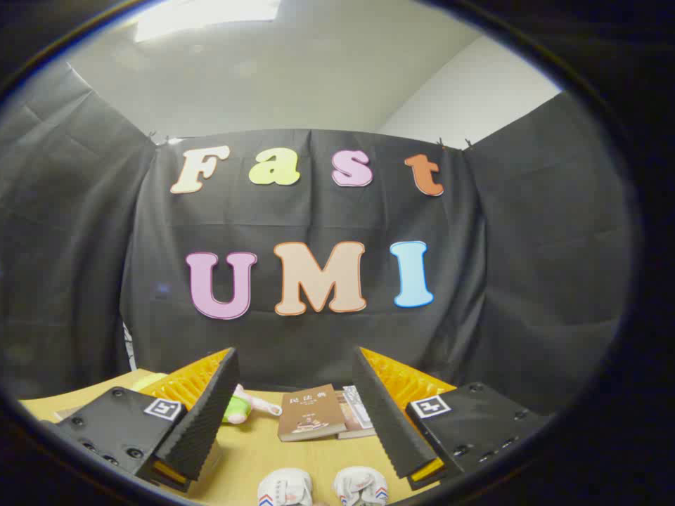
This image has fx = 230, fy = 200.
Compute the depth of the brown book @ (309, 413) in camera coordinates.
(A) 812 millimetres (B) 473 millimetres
B
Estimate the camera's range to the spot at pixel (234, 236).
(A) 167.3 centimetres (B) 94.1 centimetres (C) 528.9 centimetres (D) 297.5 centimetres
B
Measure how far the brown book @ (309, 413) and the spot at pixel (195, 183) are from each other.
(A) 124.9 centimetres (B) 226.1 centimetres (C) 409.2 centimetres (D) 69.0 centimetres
A
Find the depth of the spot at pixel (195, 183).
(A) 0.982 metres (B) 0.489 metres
A
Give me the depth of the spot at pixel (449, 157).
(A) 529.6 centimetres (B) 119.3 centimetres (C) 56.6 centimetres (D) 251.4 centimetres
B
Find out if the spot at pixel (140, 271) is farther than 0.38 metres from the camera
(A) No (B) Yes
B
